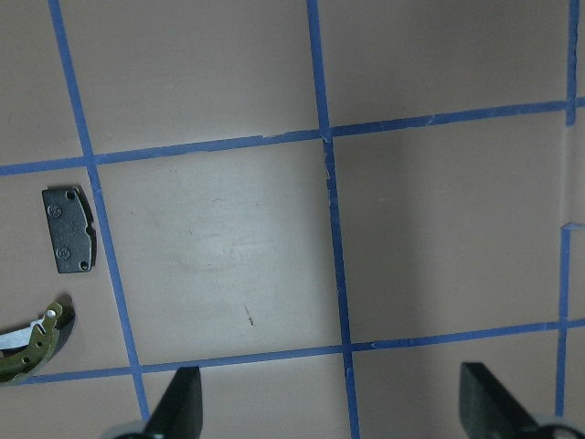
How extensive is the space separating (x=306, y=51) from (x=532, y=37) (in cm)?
21.5

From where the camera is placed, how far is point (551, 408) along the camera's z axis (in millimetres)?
497

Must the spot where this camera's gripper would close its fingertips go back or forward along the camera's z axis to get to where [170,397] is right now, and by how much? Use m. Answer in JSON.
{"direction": "back", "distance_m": 0.037}

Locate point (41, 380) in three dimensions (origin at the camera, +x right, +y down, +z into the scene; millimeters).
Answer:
(-291, 183, 486)

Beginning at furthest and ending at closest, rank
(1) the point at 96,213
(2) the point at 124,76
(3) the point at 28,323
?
(3) the point at 28,323 → (1) the point at 96,213 → (2) the point at 124,76

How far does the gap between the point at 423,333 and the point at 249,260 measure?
0.211m

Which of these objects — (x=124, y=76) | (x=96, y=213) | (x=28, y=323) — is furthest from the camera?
(x=28, y=323)

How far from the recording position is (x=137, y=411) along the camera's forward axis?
496 millimetres

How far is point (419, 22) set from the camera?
0.399 meters

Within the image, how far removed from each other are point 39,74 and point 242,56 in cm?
19.7

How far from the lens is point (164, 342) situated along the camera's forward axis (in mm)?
475

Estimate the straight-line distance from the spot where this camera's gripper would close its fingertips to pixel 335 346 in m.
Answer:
0.329

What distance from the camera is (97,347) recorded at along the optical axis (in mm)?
476

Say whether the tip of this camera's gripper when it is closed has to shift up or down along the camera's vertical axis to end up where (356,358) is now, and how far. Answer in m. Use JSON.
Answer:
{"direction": "down", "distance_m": 0.098}

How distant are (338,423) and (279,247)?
22.8cm

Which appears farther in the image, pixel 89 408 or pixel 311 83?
pixel 89 408

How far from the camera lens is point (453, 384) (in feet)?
1.603

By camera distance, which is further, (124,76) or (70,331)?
(70,331)

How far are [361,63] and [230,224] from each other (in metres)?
0.206

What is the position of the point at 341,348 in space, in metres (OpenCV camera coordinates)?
(0.052, 0.144, 0.478)

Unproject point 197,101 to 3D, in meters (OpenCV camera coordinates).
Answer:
(-0.095, -0.118, 0.415)

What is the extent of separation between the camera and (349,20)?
0.398 meters

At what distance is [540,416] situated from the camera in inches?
19.57

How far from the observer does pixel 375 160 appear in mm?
429

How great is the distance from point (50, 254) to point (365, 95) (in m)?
0.366

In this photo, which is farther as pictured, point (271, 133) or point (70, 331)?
point (70, 331)

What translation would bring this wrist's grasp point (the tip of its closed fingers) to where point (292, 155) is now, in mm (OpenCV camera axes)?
(-14, -123, 267)
